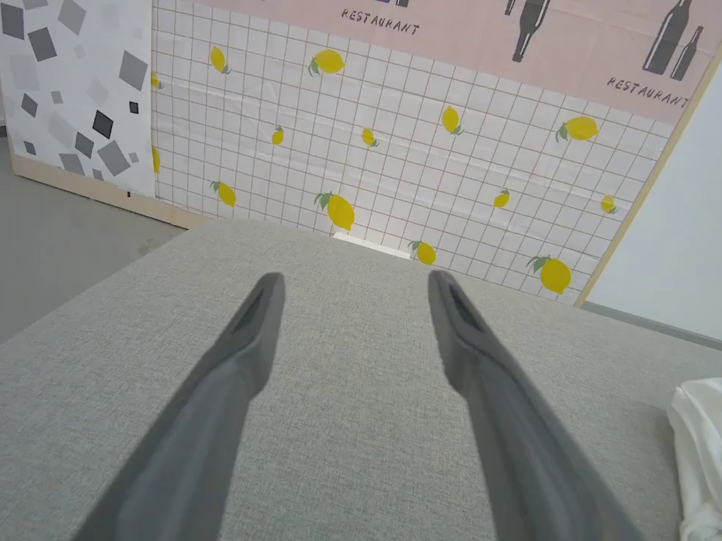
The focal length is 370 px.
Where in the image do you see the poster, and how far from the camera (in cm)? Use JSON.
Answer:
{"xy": [467, 44], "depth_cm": 77.8}

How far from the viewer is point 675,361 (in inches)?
16.42

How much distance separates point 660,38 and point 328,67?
688 millimetres

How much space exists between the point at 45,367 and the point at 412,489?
0.847 ft

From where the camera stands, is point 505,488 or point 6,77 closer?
point 505,488

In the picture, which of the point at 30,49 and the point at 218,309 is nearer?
the point at 218,309

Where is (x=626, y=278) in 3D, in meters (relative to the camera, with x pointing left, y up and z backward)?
(-0.798, -0.023, -1.133)

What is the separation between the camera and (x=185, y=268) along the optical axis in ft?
1.258

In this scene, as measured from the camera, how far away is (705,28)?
69.5 cm

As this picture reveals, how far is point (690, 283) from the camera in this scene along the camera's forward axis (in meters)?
1.106

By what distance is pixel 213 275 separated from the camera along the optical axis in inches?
15.15

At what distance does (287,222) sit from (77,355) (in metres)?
0.805

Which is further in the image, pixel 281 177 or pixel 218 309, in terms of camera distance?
pixel 281 177

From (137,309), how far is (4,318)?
0.719 metres

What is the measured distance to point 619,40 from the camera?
732 millimetres

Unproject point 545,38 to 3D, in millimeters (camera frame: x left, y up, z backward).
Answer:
(-382, 481, -751)

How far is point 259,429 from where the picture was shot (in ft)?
0.809

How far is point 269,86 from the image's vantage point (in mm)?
883
